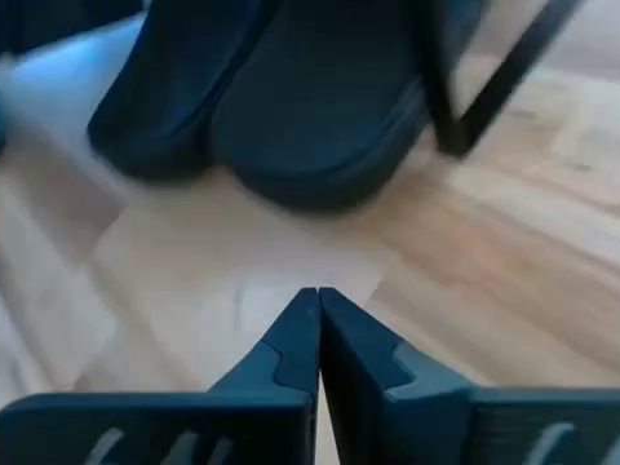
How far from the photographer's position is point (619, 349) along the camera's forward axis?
116 millimetres

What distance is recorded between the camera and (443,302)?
13.7 cm

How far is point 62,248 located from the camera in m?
0.220

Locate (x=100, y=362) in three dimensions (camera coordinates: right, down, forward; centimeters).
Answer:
(-9.3, 5.7, 17.7)

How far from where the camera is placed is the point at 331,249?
0.160 m

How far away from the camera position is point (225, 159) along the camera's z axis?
0.538ft

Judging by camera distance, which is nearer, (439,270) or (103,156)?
(439,270)

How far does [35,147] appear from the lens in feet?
0.914

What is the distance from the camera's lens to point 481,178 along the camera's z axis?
150 mm

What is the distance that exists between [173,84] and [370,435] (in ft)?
0.635

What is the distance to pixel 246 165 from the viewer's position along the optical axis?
0.515ft

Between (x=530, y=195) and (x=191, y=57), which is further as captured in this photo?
(x=191, y=57)

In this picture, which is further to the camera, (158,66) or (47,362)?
(158,66)

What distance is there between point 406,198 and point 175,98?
4.86 inches

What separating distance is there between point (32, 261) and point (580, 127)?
10.46 inches

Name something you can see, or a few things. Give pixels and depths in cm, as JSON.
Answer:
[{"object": "bare table", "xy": [315, 304], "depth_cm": 9.2}]

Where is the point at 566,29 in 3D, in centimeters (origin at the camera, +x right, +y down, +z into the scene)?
(9.6, -7.7, 16.4)
